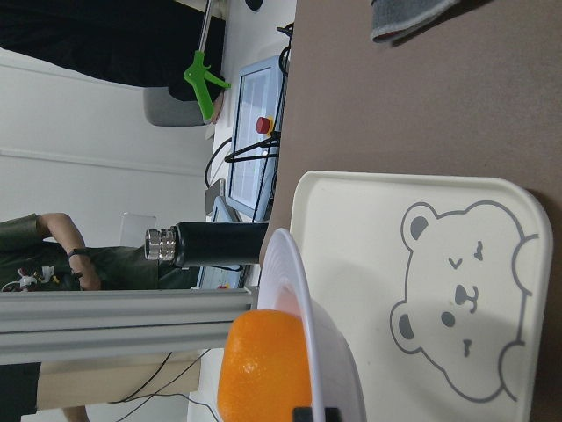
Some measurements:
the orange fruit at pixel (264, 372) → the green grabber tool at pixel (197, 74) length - 90 centimetres
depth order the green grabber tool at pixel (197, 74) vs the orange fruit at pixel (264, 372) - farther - the green grabber tool
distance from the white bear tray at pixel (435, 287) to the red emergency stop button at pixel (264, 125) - 47 centimetres
